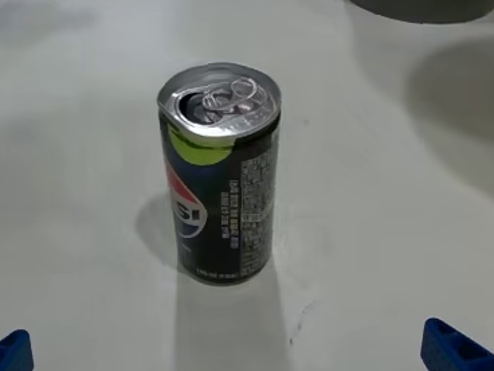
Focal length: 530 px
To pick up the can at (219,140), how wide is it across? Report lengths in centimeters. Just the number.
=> 4.7
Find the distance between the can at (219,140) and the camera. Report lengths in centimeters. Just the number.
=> 20.4
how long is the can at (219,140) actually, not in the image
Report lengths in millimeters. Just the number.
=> 108
